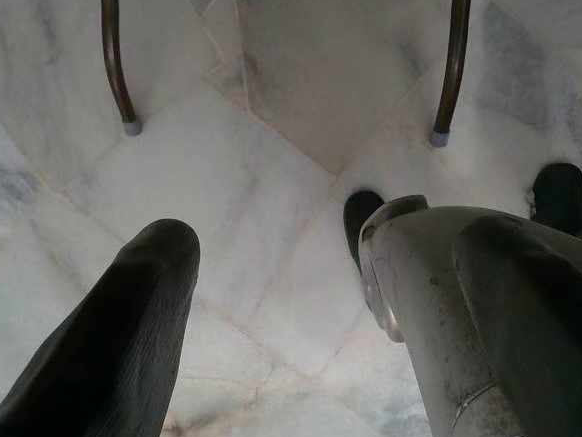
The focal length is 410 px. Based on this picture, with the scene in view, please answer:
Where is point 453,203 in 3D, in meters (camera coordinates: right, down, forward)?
(0.225, -0.021, 0.561)

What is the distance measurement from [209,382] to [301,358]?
0.144 meters

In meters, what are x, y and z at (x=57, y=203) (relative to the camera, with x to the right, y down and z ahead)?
(-0.341, -0.022, 0.601)

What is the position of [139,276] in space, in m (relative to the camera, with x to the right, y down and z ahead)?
(-0.027, 0.010, 0.073)

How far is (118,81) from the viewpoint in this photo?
514mm

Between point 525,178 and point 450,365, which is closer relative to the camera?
point 450,365

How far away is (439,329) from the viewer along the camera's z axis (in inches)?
5.32

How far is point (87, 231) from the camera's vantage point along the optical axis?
60.2 centimetres

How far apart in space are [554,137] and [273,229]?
1.324ft

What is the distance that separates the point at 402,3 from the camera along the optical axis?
543 mm

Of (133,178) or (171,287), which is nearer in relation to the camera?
(171,287)

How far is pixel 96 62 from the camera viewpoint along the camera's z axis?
0.572 meters

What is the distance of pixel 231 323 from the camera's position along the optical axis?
0.603m

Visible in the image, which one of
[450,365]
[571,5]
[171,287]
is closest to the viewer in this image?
[171,287]

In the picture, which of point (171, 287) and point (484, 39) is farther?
point (484, 39)

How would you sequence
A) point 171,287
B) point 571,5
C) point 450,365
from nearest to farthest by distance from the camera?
point 171,287 < point 450,365 < point 571,5

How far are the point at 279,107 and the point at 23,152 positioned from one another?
37.6cm

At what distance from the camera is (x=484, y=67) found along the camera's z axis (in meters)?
0.542

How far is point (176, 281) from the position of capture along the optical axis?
0.270 ft

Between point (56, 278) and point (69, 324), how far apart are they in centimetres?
63.8

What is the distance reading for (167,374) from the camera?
0.257 ft

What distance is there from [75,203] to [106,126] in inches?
4.78

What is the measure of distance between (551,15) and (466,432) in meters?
0.610
